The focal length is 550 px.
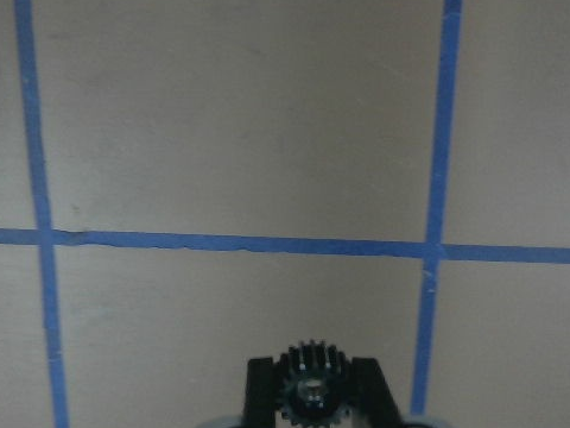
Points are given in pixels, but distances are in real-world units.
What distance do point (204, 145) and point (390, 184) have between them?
0.113 meters

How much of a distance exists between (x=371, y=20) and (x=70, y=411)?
319mm

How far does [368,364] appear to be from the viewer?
0.154 meters

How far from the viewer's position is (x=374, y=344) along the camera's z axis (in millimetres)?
359

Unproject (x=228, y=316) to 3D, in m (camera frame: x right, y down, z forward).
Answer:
(-0.036, 0.066, 0.355)

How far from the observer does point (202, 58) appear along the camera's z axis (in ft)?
1.012

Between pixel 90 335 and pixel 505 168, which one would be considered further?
pixel 90 335

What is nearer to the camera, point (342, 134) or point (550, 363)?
point (342, 134)

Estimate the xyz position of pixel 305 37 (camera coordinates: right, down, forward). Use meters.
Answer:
(0.012, -0.099, 0.305)

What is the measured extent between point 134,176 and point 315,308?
13.9cm

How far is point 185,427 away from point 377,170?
8.54 inches

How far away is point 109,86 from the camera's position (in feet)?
1.030

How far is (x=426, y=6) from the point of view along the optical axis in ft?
0.980

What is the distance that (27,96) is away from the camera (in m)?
0.316

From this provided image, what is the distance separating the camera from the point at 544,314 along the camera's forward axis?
1.151 feet

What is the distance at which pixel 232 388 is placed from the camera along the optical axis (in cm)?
37.0

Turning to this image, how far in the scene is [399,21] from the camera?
0.301 m

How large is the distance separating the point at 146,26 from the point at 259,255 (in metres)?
0.150

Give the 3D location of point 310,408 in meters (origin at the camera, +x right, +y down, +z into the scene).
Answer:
(0.007, 0.052, 0.150)

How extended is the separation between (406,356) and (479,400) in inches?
2.31
